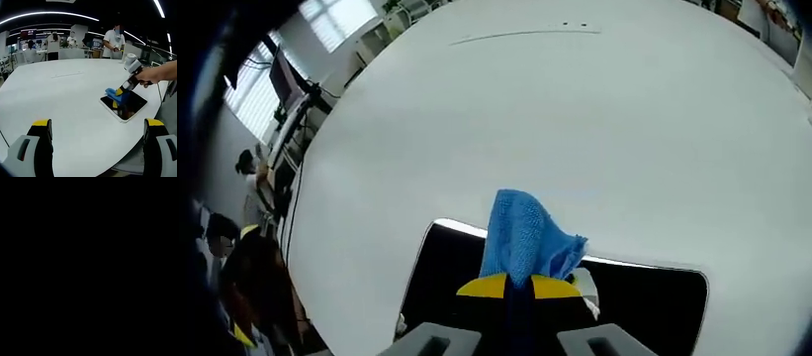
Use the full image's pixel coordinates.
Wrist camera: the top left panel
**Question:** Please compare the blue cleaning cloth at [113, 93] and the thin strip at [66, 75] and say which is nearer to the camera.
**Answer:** the blue cleaning cloth

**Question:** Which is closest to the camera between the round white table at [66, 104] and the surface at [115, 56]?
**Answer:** the round white table at [66, 104]

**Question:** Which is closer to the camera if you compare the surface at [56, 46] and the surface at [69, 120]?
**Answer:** the surface at [69, 120]

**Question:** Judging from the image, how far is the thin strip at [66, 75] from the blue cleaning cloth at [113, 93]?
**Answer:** 40.6 cm

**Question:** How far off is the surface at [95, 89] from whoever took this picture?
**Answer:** 46.5 cm

